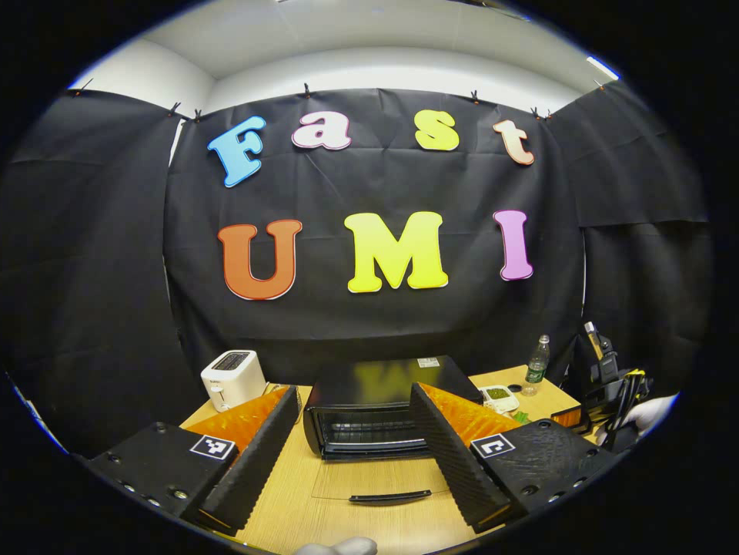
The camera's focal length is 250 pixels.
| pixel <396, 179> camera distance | 75.2 centimetres |
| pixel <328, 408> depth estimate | 34.5 centimetres |
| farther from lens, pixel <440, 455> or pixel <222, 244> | pixel <222, 244> |
